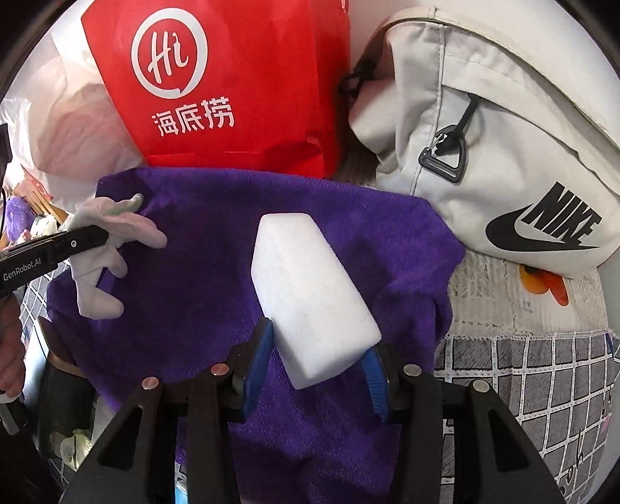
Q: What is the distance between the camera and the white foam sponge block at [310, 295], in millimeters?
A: 98 millimeters
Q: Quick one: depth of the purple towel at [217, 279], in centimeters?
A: 16.9 centimeters
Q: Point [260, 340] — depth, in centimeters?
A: 9.3 centimeters
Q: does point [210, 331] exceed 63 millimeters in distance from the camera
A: yes
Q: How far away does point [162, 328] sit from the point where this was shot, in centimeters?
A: 15.0 centimeters
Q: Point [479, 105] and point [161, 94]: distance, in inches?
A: 9.4 inches
